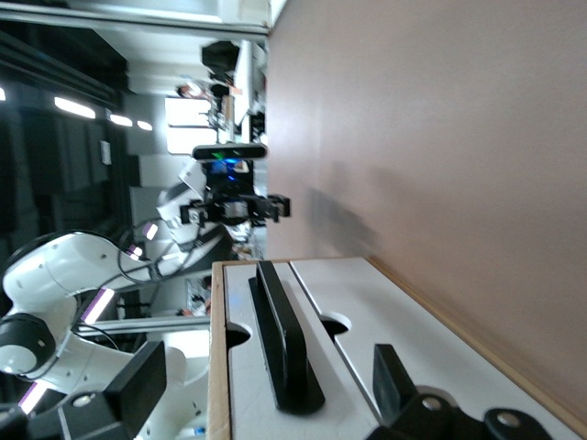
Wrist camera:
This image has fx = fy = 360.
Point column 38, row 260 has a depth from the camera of 58.2 cm.
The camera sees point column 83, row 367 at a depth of 65.5 cm.
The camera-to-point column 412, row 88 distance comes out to 36.9 cm.
